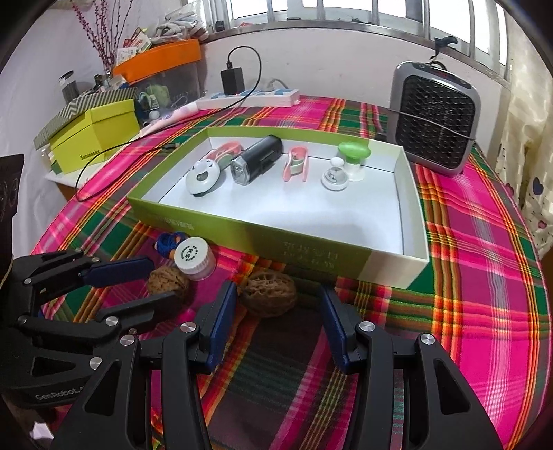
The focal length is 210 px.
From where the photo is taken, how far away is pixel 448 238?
14.4 cm

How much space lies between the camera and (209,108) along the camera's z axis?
43.2 centimetres

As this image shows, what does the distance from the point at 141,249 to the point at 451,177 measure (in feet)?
1.203

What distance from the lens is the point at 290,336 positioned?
114mm

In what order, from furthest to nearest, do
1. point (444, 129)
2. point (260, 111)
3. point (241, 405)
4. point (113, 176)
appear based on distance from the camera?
point (260, 111)
point (113, 176)
point (444, 129)
point (241, 405)

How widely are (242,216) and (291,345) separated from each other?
111 mm

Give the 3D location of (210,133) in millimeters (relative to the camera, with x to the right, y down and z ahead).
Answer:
(-85, -129, 249)

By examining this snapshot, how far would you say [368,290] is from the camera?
0.413ft

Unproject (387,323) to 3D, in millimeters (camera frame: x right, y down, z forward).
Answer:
(70, 57, 111)

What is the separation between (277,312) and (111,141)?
1.629ft

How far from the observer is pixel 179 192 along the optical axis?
0.210 meters

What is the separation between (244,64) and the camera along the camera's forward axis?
1.565ft

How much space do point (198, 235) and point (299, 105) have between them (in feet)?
1.211

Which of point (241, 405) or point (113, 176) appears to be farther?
point (113, 176)

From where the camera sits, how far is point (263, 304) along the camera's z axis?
0.107 metres

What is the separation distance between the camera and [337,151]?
0.213 m

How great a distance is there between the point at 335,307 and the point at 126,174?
1.129 ft

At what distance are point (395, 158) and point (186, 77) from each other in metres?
0.613

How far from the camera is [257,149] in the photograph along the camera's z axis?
0.203 metres

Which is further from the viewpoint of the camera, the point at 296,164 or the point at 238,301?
the point at 296,164

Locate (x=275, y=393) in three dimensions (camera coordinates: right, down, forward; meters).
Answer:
(0.001, 0.088, 0.092)

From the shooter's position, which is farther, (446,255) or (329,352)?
(446,255)

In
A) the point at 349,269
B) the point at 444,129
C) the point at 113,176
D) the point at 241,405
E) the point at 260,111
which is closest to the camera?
the point at 241,405
